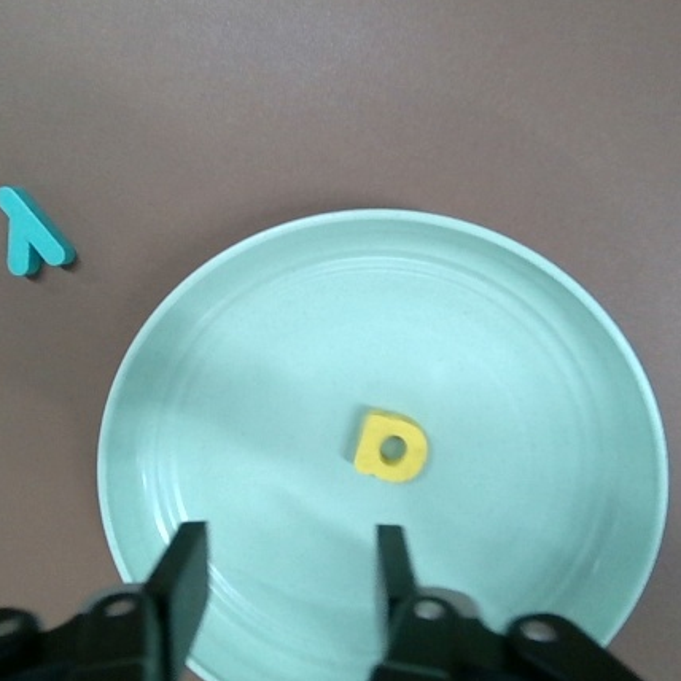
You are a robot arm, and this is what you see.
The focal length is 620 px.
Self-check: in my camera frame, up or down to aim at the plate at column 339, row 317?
up
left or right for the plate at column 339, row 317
right
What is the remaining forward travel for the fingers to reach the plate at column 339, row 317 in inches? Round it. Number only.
3
